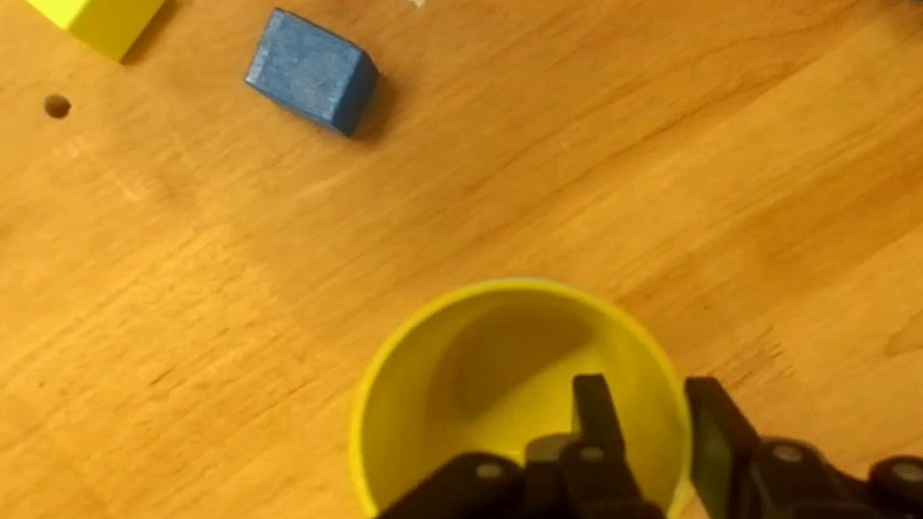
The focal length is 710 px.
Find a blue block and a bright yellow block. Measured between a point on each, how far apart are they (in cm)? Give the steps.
Blue block: pixel (314, 73), depth ≈ 24.8 cm
Bright yellow block: pixel (94, 22), depth ≈ 25.3 cm
Gap across the image ≈ 8.2 cm
Depth gap = 25.3 − 24.8 = 0.5 cm
Distance = √(gap across the image² + depth gap²) = √(8.2² + 0.5²) = 8.2 cm
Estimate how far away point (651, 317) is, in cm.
28.5
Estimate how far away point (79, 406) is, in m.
0.287
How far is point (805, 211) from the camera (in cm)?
28.1
